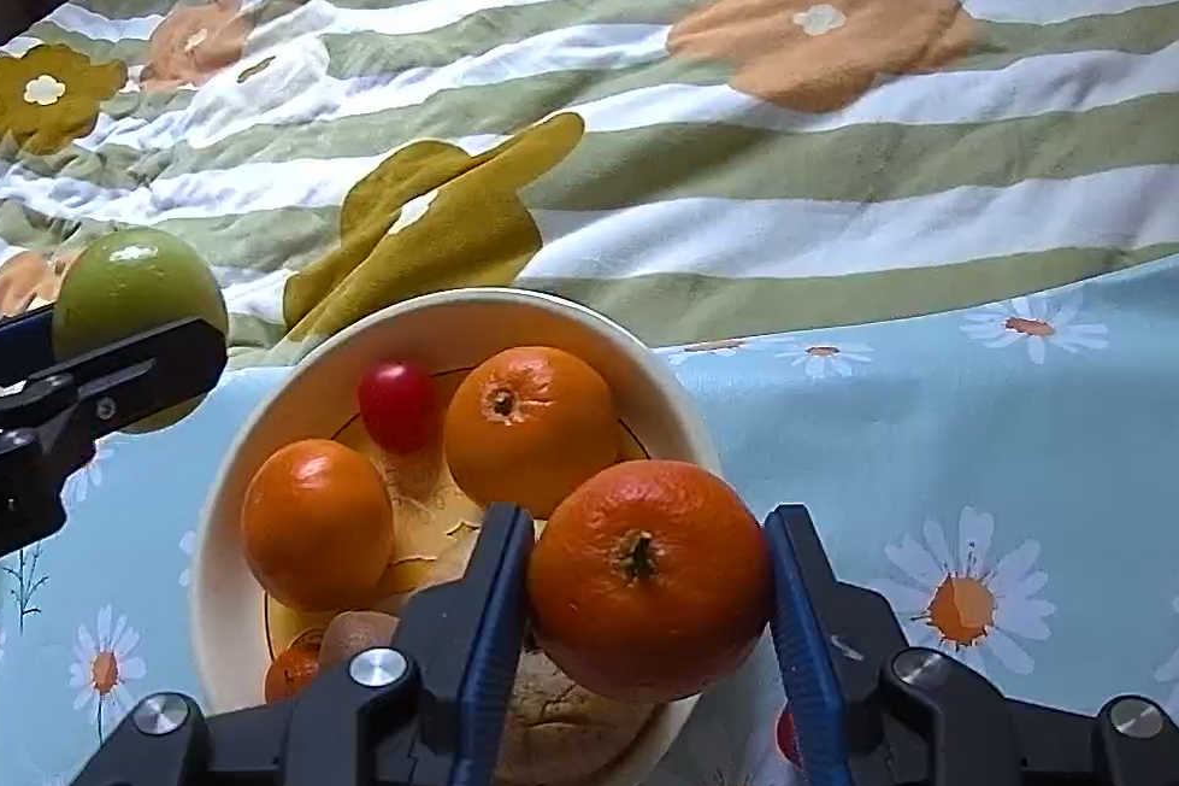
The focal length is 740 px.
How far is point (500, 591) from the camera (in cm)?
9.2
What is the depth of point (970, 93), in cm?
55.8
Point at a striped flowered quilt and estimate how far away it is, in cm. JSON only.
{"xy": [641, 122], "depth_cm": 58.9}
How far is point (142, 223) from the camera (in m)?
0.77
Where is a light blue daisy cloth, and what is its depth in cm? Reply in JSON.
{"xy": [1062, 484], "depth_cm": 22.0}
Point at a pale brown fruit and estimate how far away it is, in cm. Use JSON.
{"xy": [556, 707], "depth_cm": 16.1}
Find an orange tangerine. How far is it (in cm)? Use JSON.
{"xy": [653, 580], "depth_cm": 9.9}
